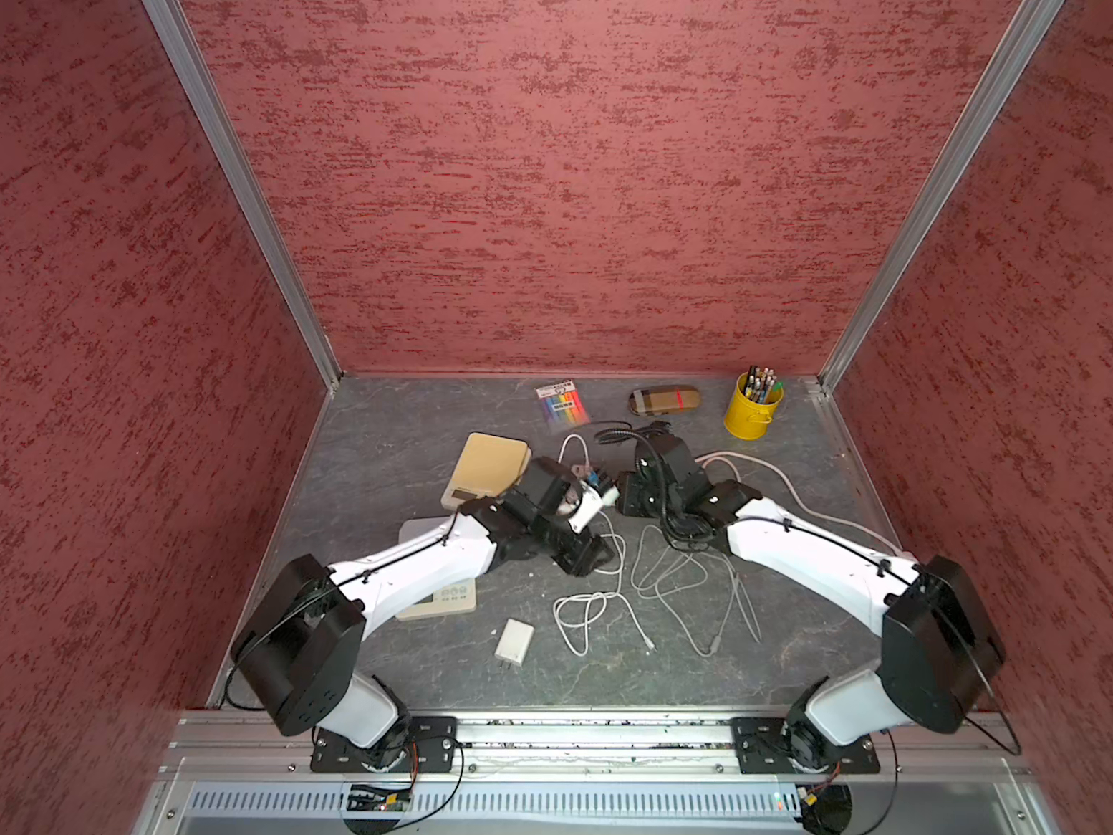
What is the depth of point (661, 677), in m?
0.82
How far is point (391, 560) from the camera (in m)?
0.50
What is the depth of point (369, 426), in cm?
114.2
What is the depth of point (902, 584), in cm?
46.0
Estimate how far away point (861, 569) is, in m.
0.49
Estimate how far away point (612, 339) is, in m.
1.18
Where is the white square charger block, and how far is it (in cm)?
(516, 638), 83.7 cm
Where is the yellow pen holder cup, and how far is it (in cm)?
(754, 398), 102.1 cm
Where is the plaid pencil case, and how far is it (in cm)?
(675, 398), 114.5 cm
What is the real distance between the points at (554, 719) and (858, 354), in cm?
99.5
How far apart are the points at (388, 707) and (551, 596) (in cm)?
33.4
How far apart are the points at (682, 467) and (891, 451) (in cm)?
65.7
